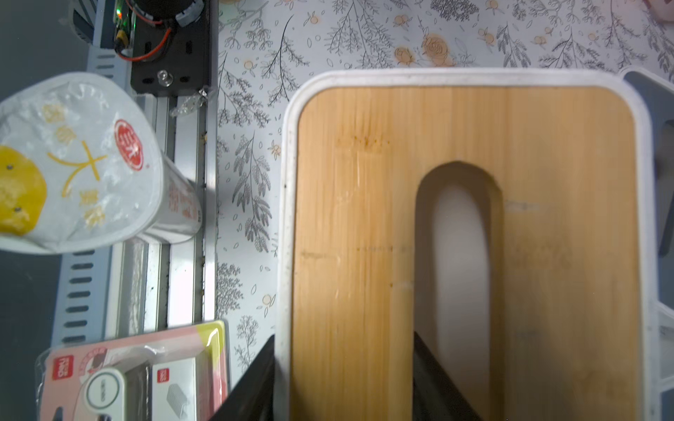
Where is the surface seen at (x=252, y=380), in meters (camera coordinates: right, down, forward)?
(-0.026, 0.047, 0.071)

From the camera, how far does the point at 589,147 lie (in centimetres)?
8.7

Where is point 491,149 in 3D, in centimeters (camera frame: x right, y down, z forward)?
(5.6, -2.2, 8.7)

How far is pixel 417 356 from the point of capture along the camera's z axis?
0.080 meters

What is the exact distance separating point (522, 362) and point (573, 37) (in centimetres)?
38.8

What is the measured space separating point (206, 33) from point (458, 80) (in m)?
0.280

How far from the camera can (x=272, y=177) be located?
9.02 inches

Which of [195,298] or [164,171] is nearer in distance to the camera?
[164,171]

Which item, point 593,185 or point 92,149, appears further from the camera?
point 92,149

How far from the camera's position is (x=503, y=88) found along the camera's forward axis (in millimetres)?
88

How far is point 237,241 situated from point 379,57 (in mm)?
236

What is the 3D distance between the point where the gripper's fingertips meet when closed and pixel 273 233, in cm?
14.2

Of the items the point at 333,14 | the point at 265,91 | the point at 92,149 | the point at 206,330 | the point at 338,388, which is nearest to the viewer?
the point at 338,388

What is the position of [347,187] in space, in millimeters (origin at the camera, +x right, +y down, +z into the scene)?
(3, -8, 86)

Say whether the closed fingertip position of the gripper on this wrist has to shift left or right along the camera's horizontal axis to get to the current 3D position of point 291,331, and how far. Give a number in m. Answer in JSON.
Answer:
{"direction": "left", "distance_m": 0.017}

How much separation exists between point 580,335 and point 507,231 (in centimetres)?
4.0

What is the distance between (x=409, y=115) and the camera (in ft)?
0.288

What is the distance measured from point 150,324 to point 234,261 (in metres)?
0.083

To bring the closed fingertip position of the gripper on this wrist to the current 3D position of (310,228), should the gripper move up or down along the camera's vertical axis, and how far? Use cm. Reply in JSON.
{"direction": "up", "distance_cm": 4.5}

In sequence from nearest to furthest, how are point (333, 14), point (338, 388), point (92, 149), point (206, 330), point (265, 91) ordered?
point (338, 388) → point (92, 149) → point (206, 330) → point (265, 91) → point (333, 14)

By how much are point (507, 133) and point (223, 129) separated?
0.782ft

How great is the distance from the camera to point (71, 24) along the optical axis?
249mm

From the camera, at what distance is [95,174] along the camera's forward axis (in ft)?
0.412

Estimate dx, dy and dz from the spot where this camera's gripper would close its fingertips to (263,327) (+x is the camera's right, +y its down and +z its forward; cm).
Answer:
(-6.6, 4.2, 10.7)

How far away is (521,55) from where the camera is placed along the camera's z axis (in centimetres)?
27.5

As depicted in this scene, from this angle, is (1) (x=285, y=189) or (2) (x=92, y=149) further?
(2) (x=92, y=149)

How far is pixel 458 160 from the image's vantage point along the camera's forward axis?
8.6 centimetres
